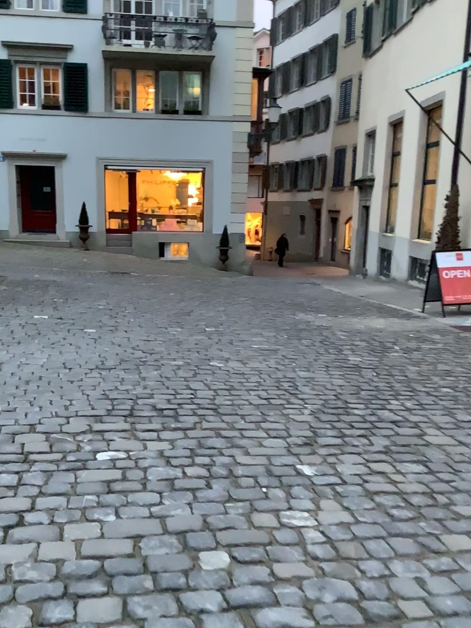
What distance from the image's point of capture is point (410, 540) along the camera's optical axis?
2674 millimetres

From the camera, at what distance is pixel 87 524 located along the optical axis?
2632 mm

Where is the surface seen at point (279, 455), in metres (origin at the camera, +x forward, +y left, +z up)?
(3.54, -0.23, -0.76)

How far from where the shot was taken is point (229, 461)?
3407 millimetres

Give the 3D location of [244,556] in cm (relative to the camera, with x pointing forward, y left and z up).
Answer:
(247, -3, -91)

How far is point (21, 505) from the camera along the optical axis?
274 centimetres

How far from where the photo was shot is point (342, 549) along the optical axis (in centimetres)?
256

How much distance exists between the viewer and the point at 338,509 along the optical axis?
2.92 m

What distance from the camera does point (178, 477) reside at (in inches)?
125

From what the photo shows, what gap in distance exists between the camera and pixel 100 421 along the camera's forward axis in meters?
3.87

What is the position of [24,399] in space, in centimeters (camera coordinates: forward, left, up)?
(414, 133, -54)

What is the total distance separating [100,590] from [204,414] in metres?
1.98

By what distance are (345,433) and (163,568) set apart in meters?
1.87

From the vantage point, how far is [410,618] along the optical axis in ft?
7.02
